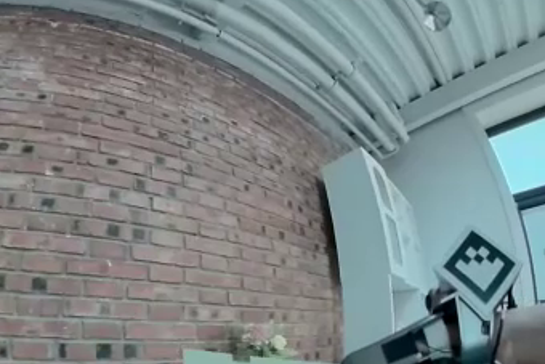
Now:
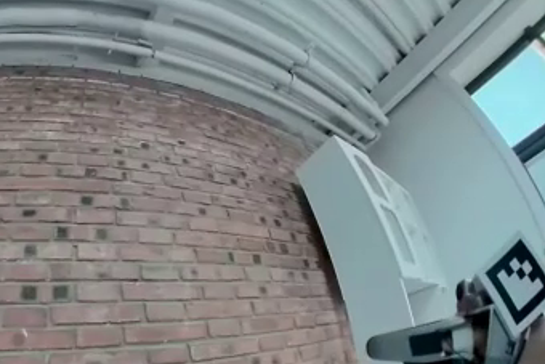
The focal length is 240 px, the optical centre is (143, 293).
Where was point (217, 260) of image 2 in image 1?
[253, 230]
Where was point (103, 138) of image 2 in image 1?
[172, 106]
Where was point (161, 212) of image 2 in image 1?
[216, 182]
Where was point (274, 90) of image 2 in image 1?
[315, 89]
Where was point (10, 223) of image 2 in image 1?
[96, 168]
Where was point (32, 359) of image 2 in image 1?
[114, 286]
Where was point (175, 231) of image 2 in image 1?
[226, 200]
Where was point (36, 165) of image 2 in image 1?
[116, 119]
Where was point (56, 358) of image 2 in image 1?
[133, 286]
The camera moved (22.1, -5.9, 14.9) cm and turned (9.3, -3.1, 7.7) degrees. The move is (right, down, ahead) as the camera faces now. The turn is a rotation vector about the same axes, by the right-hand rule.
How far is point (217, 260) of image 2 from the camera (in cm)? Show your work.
Same point in image 1: (253, 230)
Lens distortion: too large to triangulate
Depth ≈ 75.5 cm
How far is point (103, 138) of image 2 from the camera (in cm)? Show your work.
Same point in image 1: (172, 106)
Lens distortion: too large to triangulate
Depth ≈ 80.1 cm
